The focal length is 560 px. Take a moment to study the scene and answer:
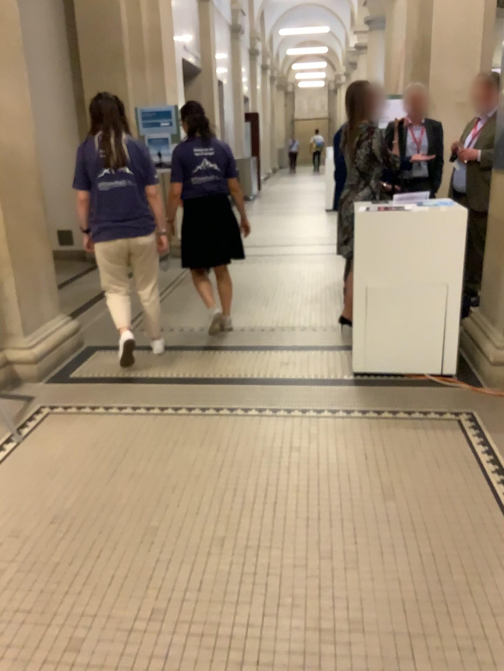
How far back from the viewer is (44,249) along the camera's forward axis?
3811mm

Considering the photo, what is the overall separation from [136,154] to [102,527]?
228 centimetres

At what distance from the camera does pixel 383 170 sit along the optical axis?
13.2ft

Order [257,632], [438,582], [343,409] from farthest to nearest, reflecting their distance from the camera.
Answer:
[343,409] → [438,582] → [257,632]

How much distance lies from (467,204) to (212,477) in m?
3.24

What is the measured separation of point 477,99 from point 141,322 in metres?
3.12

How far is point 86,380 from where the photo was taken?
11.6ft

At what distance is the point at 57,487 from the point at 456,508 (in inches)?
65.1

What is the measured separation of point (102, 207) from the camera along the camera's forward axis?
3.44 meters

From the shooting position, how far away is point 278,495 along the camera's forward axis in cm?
231

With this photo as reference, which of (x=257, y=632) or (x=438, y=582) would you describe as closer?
(x=257, y=632)

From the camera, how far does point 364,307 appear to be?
3354mm

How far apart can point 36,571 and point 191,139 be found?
2.99 meters

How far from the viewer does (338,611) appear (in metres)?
1.74

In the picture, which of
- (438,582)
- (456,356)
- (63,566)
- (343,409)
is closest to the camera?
(438,582)

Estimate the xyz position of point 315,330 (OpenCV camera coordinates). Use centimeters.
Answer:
(48, 2, 421)

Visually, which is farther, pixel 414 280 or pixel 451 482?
pixel 414 280

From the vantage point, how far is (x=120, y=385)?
11.3ft

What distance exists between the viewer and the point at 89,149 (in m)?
3.39

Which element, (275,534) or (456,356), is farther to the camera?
(456,356)

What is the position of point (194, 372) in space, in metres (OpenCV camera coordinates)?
(-0.36, 0.28, 3.59)

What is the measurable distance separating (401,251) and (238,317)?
173cm

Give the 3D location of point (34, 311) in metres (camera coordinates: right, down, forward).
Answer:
(-1.41, -0.11, 3.67)
